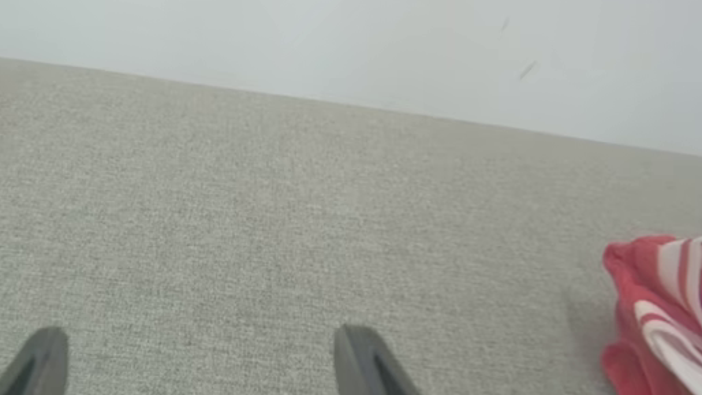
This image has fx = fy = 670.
Point 372,86 appears at a camera distance of 25 in.
Point 105,219 appears at a camera distance of 10 in.
Point 579,192 appears at a camera distance of 15 in.
Point 598,313 appears at a camera distance of 11 in.
Point 699,172 appears at a camera distance of 18 in.
